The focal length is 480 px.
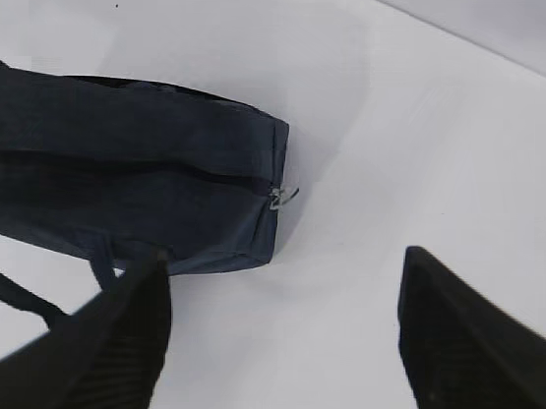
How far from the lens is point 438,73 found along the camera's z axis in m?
0.410

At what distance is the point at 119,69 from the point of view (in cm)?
49.3

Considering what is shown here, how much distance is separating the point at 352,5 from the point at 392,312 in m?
0.277

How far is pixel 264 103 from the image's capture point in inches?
17.60

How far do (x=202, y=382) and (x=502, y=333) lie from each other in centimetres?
37.2

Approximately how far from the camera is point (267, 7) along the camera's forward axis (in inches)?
18.23

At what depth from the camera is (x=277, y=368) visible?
1.323 feet

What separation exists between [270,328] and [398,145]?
190mm

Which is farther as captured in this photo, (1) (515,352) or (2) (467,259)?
(2) (467,259)

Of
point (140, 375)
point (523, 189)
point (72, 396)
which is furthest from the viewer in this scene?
point (523, 189)

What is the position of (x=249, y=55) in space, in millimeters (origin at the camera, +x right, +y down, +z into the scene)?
(-23, -143, 459)

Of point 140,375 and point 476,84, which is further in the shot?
point 476,84

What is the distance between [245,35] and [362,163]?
173mm

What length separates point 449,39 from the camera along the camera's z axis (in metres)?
0.412

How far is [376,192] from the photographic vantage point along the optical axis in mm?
407

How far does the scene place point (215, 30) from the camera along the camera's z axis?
473 mm

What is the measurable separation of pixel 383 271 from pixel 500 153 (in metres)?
0.135

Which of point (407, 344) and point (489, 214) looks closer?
point (407, 344)

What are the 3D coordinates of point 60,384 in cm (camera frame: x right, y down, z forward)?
(-2.9, 2.4, 6.8)

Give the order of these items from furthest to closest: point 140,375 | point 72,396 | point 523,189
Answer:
point 523,189 → point 140,375 → point 72,396

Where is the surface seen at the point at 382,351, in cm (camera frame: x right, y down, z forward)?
(8.6, 11.6, 38.6)

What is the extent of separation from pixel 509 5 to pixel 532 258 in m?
0.198

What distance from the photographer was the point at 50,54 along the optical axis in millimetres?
517
